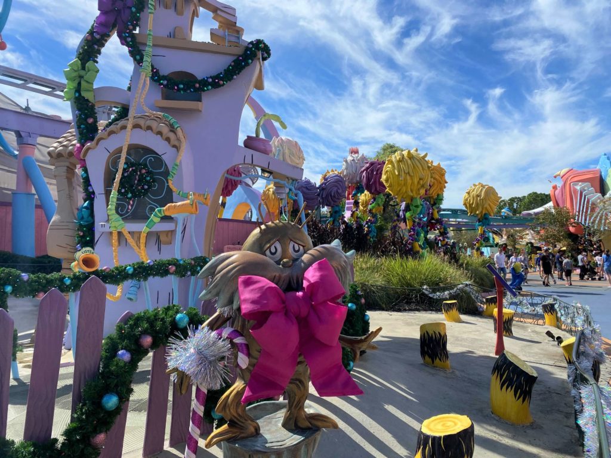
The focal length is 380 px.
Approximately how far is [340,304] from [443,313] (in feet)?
22.0

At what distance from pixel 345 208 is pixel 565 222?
45.7ft

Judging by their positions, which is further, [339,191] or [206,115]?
[339,191]

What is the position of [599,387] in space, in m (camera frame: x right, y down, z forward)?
(1.85, 1.00, 2.42)

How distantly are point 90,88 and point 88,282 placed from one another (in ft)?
19.8

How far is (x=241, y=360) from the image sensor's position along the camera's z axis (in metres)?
1.99

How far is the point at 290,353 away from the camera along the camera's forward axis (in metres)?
1.89

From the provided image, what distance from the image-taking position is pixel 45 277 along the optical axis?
3.51 meters

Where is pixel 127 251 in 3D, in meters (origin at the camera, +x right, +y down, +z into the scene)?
(-3.13, 0.40, 6.73)

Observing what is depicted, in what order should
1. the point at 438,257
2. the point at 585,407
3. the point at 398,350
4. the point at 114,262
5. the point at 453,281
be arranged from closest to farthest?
the point at 585,407, the point at 398,350, the point at 114,262, the point at 453,281, the point at 438,257

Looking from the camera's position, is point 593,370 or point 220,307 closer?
point 220,307

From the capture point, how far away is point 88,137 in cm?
666

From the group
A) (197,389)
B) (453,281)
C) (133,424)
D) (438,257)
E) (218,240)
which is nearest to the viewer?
(197,389)

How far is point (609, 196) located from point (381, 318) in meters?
20.7

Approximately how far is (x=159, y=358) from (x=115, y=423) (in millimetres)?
435

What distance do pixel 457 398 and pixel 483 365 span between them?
1.26 metres

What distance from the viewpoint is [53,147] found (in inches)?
277

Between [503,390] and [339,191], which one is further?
[339,191]

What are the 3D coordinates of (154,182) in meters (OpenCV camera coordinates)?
(-2.63, -0.81, 6.67)

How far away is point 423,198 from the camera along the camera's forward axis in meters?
13.7

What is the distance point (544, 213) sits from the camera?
23.8m

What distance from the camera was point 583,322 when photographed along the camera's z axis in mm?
5055

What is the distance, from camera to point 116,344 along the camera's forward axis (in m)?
2.16
